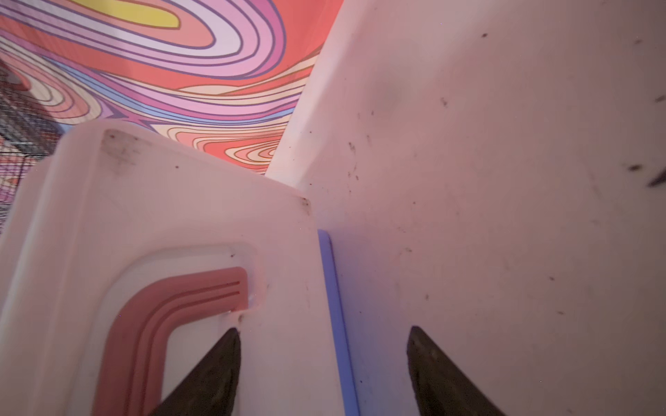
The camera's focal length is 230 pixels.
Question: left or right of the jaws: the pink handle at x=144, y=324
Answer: left

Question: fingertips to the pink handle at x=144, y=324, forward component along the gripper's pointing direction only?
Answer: about 0.6 centimeters

